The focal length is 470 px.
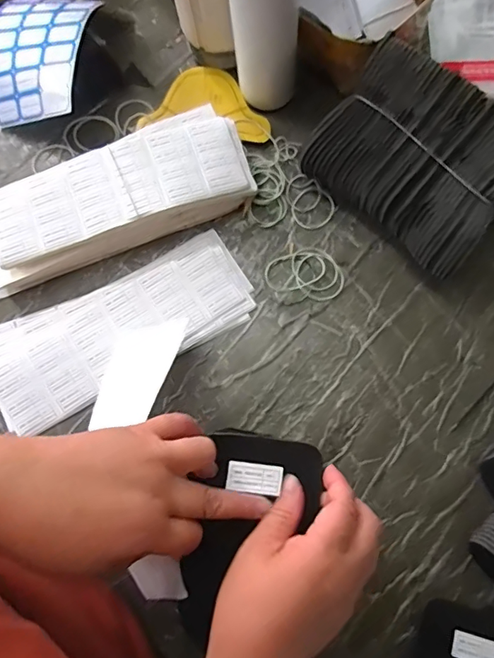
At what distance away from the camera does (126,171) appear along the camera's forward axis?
0.488m

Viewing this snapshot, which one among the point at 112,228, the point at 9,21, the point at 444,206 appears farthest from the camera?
the point at 9,21

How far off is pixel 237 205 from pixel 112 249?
0.457ft

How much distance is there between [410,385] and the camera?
0.470 meters

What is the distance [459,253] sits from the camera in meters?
0.420

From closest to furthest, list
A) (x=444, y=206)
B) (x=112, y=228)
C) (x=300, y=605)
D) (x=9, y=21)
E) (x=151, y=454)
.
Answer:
(x=300, y=605) < (x=151, y=454) < (x=444, y=206) < (x=112, y=228) < (x=9, y=21)

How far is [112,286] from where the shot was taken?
51.2 cm

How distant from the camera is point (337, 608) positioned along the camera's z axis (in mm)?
285

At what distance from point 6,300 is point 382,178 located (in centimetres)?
40.1

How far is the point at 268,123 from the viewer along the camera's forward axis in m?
0.534

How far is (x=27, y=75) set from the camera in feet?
1.683

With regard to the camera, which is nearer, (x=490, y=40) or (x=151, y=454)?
(x=151, y=454)

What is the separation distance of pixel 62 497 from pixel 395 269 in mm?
373

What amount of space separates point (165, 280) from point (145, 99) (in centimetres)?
22.7

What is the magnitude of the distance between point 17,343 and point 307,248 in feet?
1.016

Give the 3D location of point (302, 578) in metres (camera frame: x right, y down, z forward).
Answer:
(0.034, 0.146, 0.279)

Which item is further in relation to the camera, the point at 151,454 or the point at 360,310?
the point at 360,310

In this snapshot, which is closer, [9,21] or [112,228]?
[112,228]

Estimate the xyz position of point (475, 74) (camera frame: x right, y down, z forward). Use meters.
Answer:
(0.262, -0.292, 0.509)

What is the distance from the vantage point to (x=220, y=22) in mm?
483

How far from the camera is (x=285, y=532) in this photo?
312 mm

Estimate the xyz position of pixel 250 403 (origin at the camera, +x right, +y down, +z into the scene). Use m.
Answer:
(0.006, 0.074, 0.480)

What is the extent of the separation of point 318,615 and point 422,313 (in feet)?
1.018
